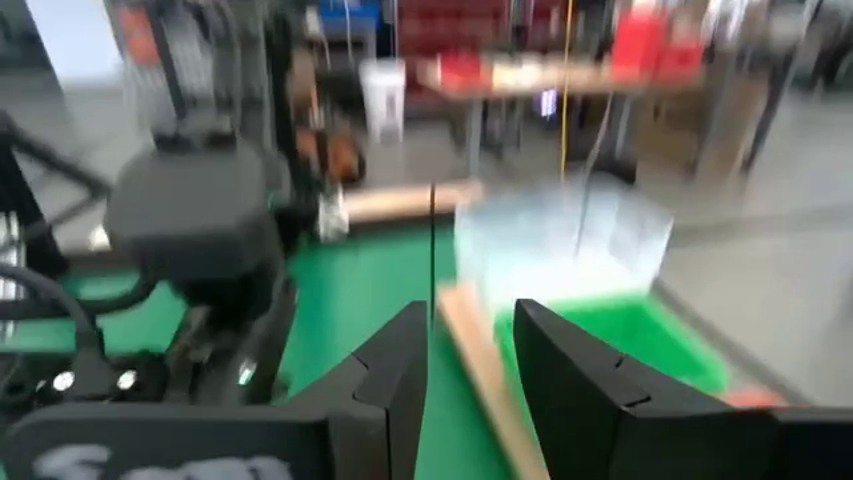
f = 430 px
How far ahead, along the approach direction, is the green basket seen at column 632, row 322 from the gripper fingers?
=> 25.4 cm along the approach axis.
For alignment with the green basket, is a left correction of the hand required?
=> nope
Where does the green basket lie vertically with respect to the gripper's line of approach, according to the wrist camera?
=> Move 15.5 cm down.
